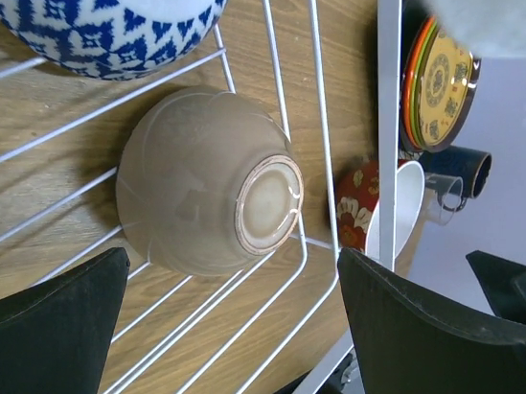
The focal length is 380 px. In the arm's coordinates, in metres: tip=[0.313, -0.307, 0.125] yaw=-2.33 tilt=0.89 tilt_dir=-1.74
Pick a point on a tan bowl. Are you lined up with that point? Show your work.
Tan bowl: at (208, 181)
Spot straight below the gripper: (161, 219)
Error right in the picture ≈ 0.018 m
Error up in the picture ≈ 0.019 m
Picture right, in the arm's axes = (cos(yaw), sin(yaw)) = (cos(-2.33), sin(-2.33)) = (-0.688, -0.725)
Picture up, in the arm's axes = (-sin(yaw), cos(yaw)) = (0.725, -0.688)
Move = error right × picture right + error up × picture up = 0.018 × (-0.688, -0.725) + 0.019 × (0.725, -0.688) = (0.001, -0.026) m
New position = tip + move = (0.313, -0.307) + (0.001, -0.026) = (0.314, -0.333) m
Length of the move = √(0.001² + (-0.026)²) = 0.026 m
Lined up (within 0.02 m)? 0.026 ≥ 0.02, so no
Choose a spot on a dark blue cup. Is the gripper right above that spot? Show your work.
Dark blue cup: at (461, 168)
Spot straight below the gripper: (161, 219)
Error right in the picture ≈ 0.431 m
Error up in the picture ≈ -0.072 m (measured in the arm's xy plane; from this camera angle, the point appears above the landing spot)
Picture right, in the arm's axes = (cos(yaw), sin(yaw)) = (cos(-2.33), sin(-2.33)) = (-0.688, -0.725)
Picture up, in the arm's axes = (-sin(yaw), cos(yaw)) = (0.725, -0.688)
Move = error right × picture right + error up × picture up = 0.431 × (-0.688, -0.725) + (-0.072) × (0.725, -0.688) = (-0.349, -0.263) m
New position = tip + move = (0.313, -0.307) + (-0.349, -0.263) = (-0.036, -0.570) m
Length of the move = √((-0.349)² + (-0.263)²) = 0.437 m
Lined up (within 0.02 m)? 0.437 ≥ 0.02, so no
